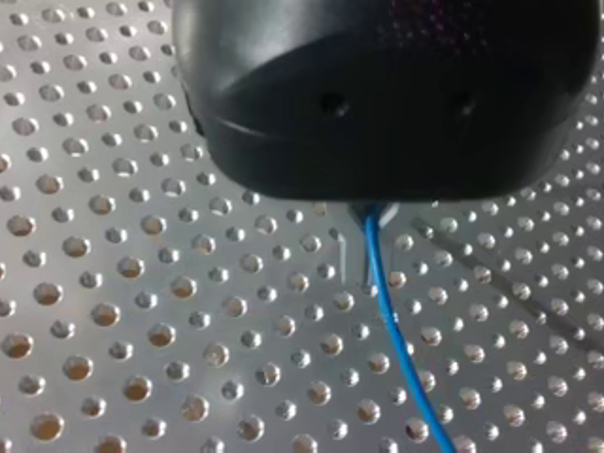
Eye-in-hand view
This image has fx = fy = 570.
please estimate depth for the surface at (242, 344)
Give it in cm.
Depth: 21.0cm.
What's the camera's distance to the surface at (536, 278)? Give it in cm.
I'd estimate 26.7cm.
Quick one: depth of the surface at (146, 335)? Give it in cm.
It's 20.2cm away.
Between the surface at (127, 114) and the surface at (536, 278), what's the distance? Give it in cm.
I'd say 19.9cm.
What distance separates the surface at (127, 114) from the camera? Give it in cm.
24.7cm or so.
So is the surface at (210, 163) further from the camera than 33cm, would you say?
Nope
